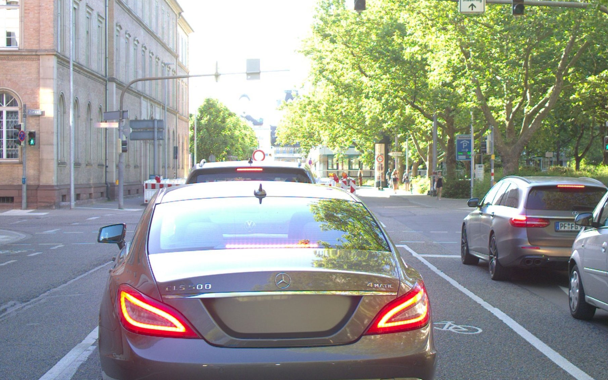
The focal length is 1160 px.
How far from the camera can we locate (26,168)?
44383mm

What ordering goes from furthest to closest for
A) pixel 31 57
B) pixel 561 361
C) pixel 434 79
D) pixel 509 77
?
1. pixel 434 79
2. pixel 509 77
3. pixel 31 57
4. pixel 561 361

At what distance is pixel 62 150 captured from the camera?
145 feet

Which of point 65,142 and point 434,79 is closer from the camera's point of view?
point 65,142

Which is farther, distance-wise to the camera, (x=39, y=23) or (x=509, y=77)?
(x=509, y=77)

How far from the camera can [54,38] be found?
44224 mm

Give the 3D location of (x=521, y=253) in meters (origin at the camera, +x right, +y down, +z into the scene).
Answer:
(2.87, 0.83, 15.29)

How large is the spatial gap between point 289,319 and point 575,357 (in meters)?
4.63

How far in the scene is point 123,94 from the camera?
5671 centimetres

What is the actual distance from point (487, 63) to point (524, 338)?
148 feet

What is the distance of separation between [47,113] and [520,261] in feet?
104

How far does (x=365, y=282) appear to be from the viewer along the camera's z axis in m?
5.84

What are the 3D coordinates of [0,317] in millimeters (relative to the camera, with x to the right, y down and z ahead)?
(-3243, 1350, 12371)

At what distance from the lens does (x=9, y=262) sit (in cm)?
1980

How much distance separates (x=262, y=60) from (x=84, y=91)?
7.63 metres

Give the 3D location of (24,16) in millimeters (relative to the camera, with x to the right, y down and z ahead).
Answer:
(-12141, -7471, 50251)

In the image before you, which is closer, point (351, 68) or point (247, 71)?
point (247, 71)

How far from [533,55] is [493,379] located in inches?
1816

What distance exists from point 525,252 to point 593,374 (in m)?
6.49

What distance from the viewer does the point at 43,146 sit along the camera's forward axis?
44393 millimetres

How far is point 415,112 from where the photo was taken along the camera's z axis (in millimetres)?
70202

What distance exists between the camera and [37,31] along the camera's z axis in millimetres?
44262

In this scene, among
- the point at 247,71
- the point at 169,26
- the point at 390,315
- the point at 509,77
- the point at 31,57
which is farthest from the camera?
the point at 169,26
